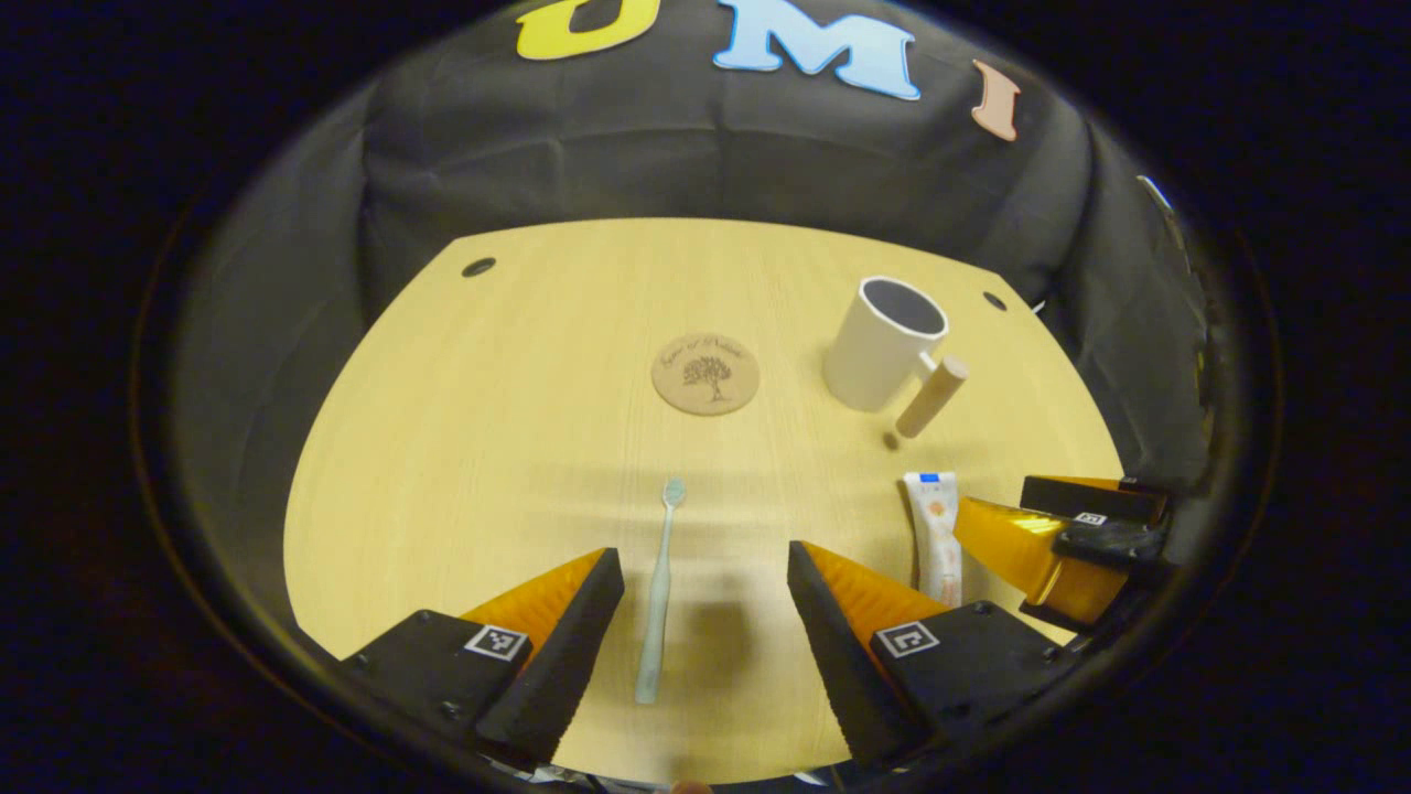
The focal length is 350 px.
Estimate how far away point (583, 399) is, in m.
0.282
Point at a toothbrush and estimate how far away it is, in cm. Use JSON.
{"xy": [658, 613], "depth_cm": 18.6}
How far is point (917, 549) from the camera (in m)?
0.219
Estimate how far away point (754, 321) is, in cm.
36.0
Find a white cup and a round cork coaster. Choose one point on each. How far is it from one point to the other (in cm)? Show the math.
White cup: pixel (894, 329), depth ≈ 21.9 cm
Round cork coaster: pixel (702, 365), depth ≈ 30.9 cm
Difference across the image ≈ 13.8 cm
Depth difference = 30.9 - 21.9 = 9.0 cm
Straight-line distance = sqrt(difference across the image^2 + depth difference^2) = sqrt(13.8^2 + 9.0^2) = 16.5 cm
